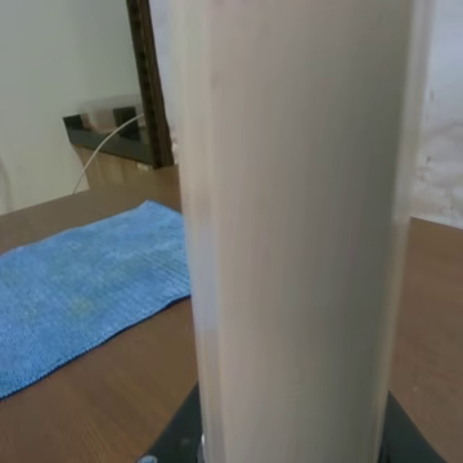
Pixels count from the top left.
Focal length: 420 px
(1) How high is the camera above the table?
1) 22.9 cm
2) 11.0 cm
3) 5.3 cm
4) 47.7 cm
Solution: 1
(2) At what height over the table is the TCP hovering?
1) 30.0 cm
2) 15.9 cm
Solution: 2
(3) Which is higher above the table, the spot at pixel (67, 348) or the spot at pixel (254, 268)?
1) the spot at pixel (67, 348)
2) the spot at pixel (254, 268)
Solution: 2
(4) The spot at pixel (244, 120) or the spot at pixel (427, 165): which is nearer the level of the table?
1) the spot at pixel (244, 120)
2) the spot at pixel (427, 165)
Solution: 2
